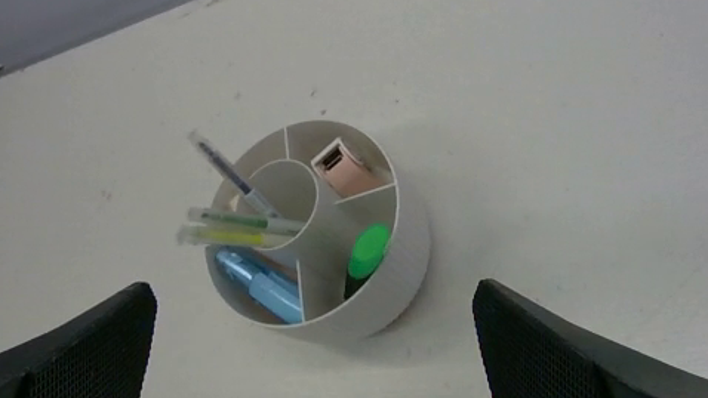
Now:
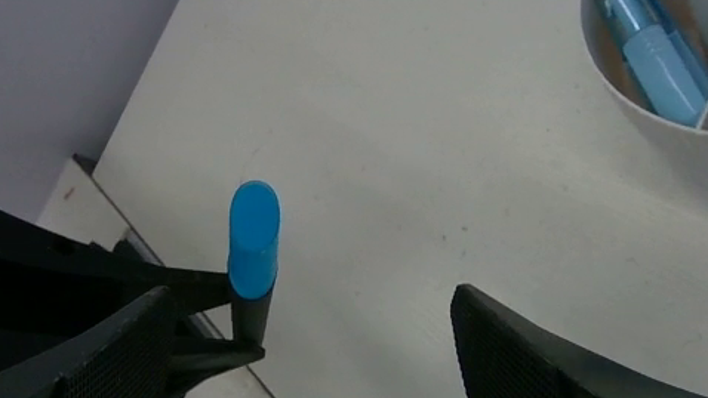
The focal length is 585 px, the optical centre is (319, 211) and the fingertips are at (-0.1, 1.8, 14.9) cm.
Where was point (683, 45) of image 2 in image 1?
[278, 278]
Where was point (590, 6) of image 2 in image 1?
[219, 277]
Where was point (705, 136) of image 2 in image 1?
[312, 324]
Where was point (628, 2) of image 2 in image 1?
[238, 265]
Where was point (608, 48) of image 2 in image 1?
[242, 297]
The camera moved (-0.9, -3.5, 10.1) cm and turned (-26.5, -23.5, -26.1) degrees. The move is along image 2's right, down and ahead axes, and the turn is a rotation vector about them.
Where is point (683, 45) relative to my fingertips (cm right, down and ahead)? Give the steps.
In image 1: (278, 278)
Lens distortion: small
Without the rotation = (278, 278) rotated by (26.5, 23.5, 26.1) degrees = (565, 33)
Parallax in x = 565 - 683 = -118 px
Pixels from centre = 565 - 319 = 246 px
Depth = (focal length * move right - pixels from centre * move ahead) / parallax = (585 * (-0.9) - 246 * 10.1) / (-118) = (-526.5 - 2484.6) / (-118) = -3011.1 / (-118) = 25.5 cm
Right of the camera ≈ 16.1 cm
Down from the camera ≈ -7.4 cm
From the fingertips = (right, down, depth) - fingertips = (16.1, -7.4, 25.5) - (-0.1, 1.8, 14.9) = (16.2, -9.2, 10.6) cm
Between the fingers? no
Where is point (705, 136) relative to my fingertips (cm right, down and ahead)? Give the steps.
In image 1: (312, 324)
Lens distortion: small
Without the rotation = (312, 324) rotated by (26.5, 23.5, 26.1) degrees = (573, 96)
Parallax in x = 573 - 705 = -132 px
Pixels from centre = 573 - 319 = 254 px
Depth = (focal length * move right - pixels from centre * move ahead) / parallax = (585 * (-0.9) - 254 * 10.1) / (-132) = (-526.5 - 2565.4) / (-132) = -3091.9 / (-132) = 23.4 cm
Right of the camera ≈ 15.6 cm
Down from the camera ≈ -3.1 cm
From the fingertips = (right, down, depth) - fingertips = (15.6, -3.1, 23.4) - (-0.1, 1.8, 14.9) = (15.7, -4.9, 8.5) cm
Between the fingers? no
